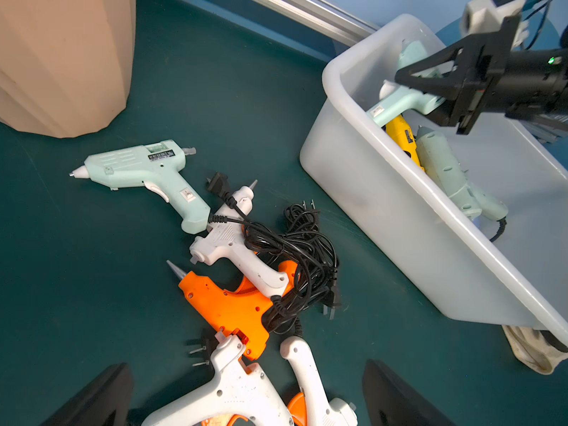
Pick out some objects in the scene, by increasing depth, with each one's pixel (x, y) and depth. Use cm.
white glue gun: [235, 387]; 19.5 cm
orange glue gun: [239, 312]; 22.7 cm
white glue gun: [226, 240]; 24.2 cm
yellow tool: [398, 129]; 36.0 cm

